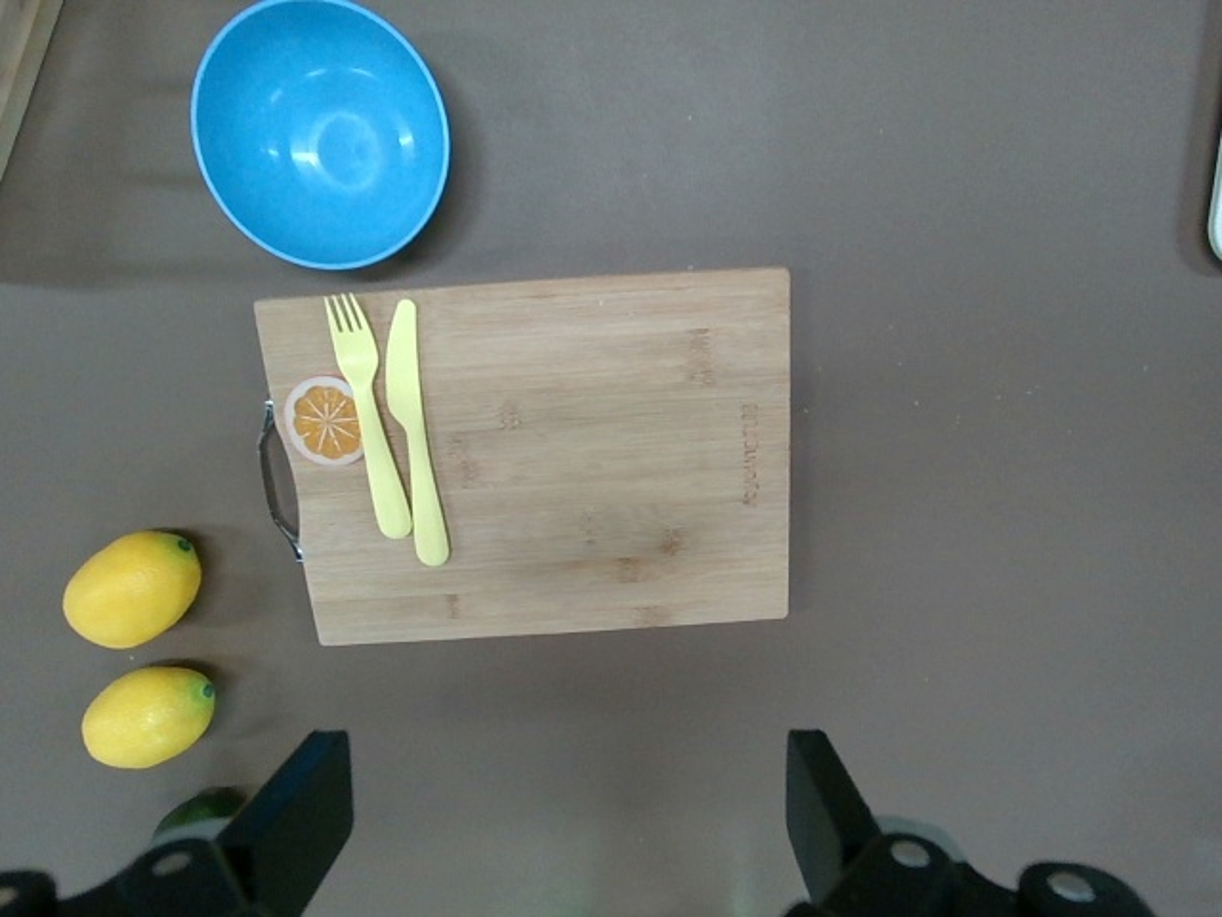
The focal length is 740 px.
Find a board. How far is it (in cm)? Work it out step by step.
Location: (573, 447)
Edge pixels: (263, 473), (789, 444)
Size in pixels = sqrt((789 - 263)^2 + (473 - 444)^2) = 527 px
Real size: about 34.8 cm
Distance from the camera = focal length * real size / size in pixels = 740 * 34.8 / 527 = 48.9 cm
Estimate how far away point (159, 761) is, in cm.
50.1
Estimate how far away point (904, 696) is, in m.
0.551
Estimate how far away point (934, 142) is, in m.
0.445
